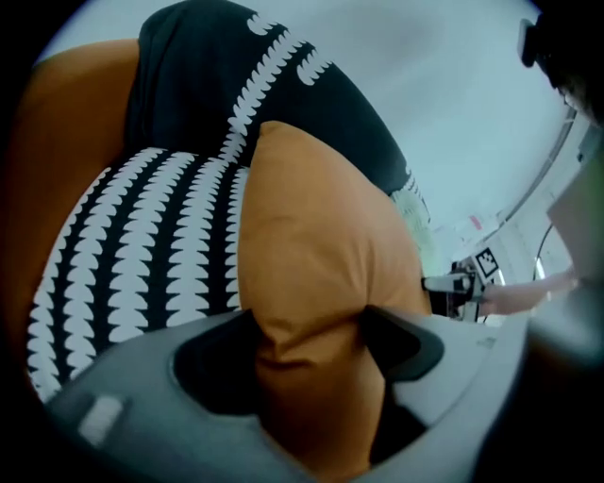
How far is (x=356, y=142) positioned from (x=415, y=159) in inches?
16.73

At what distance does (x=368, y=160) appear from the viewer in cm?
43.7

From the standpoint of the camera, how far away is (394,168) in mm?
504

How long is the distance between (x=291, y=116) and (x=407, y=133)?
49.0 cm

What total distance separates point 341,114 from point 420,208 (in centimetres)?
55.6

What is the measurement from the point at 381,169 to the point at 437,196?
0.765 m

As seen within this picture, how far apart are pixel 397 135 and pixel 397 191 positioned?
25.1 cm

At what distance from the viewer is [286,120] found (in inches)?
10.98

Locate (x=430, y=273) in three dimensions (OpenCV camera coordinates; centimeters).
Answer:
(44.9, 12.2, 42.3)

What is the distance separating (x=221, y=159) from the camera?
0.945 feet

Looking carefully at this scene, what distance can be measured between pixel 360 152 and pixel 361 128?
75mm

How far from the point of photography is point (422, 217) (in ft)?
1.796

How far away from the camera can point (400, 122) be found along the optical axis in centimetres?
39.1

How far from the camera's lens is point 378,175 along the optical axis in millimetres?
500

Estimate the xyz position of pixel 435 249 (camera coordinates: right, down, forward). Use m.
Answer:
(0.519, 0.039, 0.470)

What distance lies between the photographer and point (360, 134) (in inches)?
14.31

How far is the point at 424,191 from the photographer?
0.773 meters

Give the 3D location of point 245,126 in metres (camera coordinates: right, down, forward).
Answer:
(-0.144, -0.259, 0.260)
